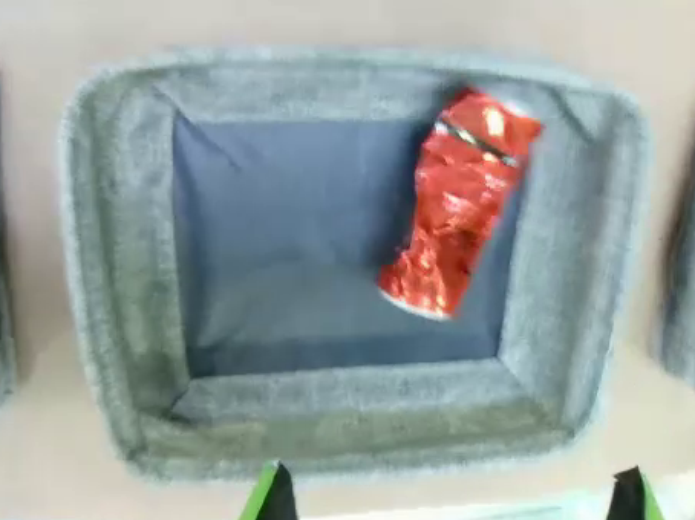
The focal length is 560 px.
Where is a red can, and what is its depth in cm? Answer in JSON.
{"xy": [456, 201], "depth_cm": 28.2}
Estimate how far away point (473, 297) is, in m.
0.354
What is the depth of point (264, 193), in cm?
29.6
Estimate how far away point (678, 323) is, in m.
0.373
